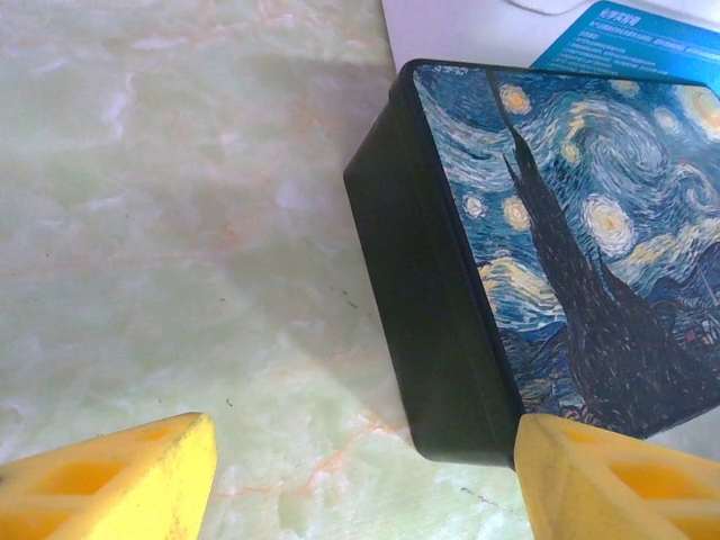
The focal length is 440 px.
In the real scene, the spot at pixel column 3, row 343 and the spot at pixel column 99, row 493 are separated by 15.7 centimetres, point to point.
The camera's distance to the spot at pixel column 3, row 343 comes out to 17.6 centimetres.
In this image, the depth of the spot at pixel column 70, row 278 is roughly 19.3 centimetres.
In terms of distance to the camera, between the spot at pixel column 658, row 403 and the spot at pixel column 99, row 493 the larger belongs to the spot at pixel column 658, row 403.
